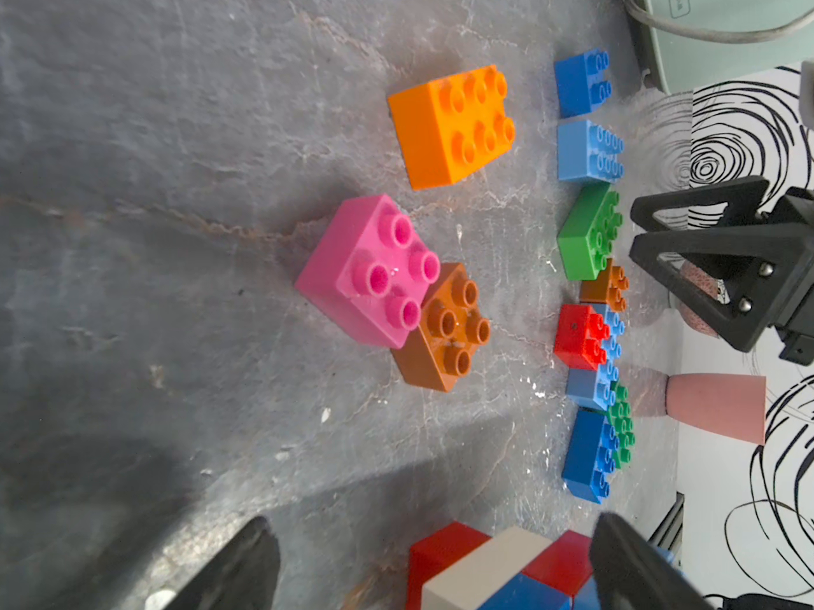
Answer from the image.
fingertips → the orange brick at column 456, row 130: 116 mm
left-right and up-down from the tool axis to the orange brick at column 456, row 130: 9 mm right, 66 mm up
